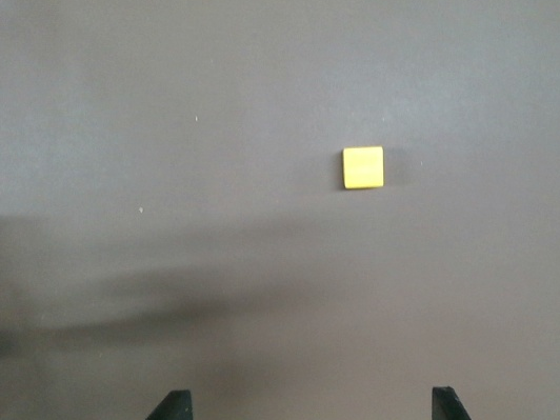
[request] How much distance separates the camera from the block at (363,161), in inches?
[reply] around 20.4 in
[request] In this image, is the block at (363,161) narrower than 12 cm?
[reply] yes
